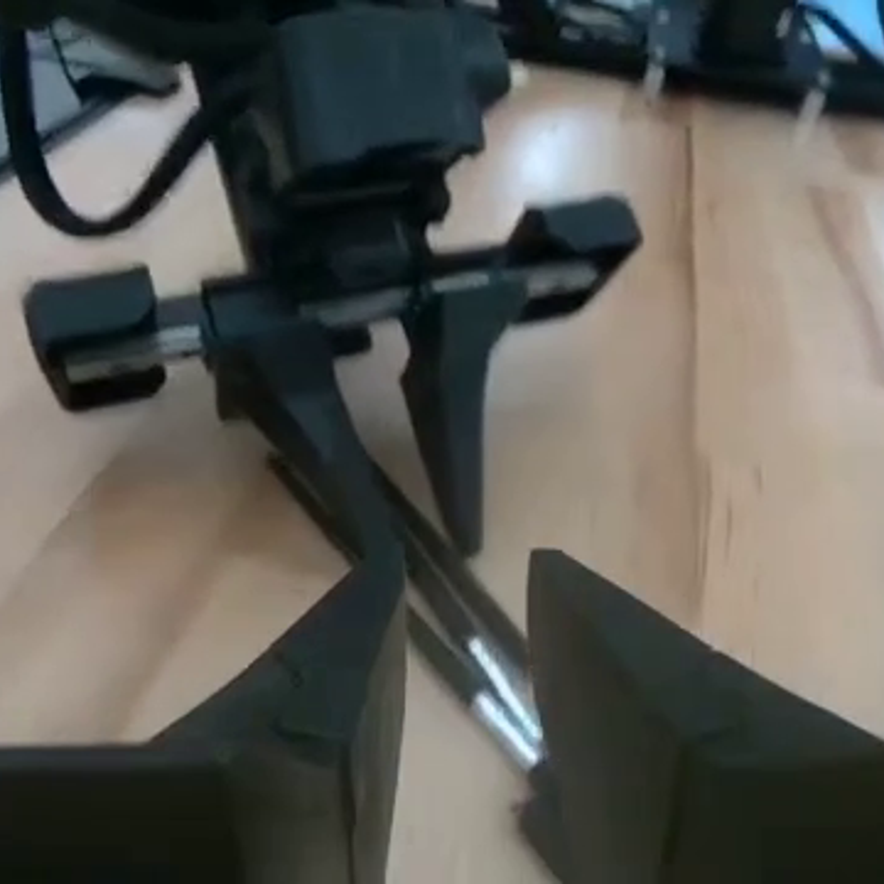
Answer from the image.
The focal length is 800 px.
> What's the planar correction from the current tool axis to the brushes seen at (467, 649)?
right by 0.007 meters / down by 0.068 meters
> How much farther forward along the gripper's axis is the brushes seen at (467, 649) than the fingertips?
0.082 meters
